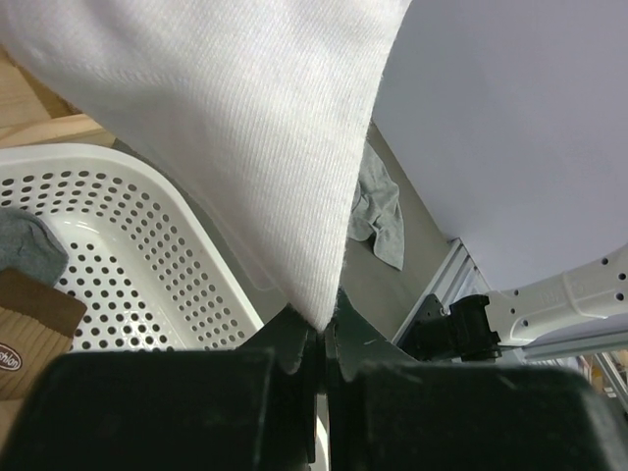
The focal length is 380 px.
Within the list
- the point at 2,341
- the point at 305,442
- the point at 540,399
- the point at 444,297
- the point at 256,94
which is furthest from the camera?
the point at 444,297

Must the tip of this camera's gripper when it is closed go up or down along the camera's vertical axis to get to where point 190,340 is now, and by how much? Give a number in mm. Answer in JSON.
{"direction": "down", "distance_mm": 76}

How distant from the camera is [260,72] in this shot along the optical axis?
3.89 inches

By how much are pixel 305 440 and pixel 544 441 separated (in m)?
0.049

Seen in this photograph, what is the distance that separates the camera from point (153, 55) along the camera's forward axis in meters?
0.099

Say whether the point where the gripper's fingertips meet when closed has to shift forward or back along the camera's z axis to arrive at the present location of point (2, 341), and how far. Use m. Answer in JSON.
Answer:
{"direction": "forward", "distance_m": 0.103}

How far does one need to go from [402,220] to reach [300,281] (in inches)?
23.92

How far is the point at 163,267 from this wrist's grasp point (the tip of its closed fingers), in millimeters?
234

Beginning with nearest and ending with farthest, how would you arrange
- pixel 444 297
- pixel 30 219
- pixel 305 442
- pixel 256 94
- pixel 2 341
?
pixel 305 442, pixel 256 94, pixel 2 341, pixel 30 219, pixel 444 297

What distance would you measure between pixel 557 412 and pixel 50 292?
1.128 feet

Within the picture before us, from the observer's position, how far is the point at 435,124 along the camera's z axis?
75.9 cm

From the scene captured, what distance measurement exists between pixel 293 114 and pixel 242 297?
0.239m

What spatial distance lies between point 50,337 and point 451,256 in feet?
2.267

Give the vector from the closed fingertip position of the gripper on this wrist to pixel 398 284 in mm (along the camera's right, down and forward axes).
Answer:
(129, 59, 477)

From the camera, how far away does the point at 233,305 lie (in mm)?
317

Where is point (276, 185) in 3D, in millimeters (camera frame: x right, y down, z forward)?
(-11, -13, 98)

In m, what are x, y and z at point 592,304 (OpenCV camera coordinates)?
(0.285, 0.071, 0.395)

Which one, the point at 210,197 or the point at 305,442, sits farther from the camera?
the point at 210,197

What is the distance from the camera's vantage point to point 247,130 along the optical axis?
9.7 cm

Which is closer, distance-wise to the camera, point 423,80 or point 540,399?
point 540,399

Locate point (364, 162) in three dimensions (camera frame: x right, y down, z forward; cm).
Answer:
(7.3, -11.9, 61.7)

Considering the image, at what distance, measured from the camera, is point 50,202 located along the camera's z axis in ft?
0.970

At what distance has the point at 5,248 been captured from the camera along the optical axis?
0.908 ft

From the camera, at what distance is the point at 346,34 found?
0.352 feet

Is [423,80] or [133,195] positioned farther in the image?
[423,80]

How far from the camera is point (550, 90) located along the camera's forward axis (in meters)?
0.636

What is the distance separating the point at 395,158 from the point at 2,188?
66.2 centimetres
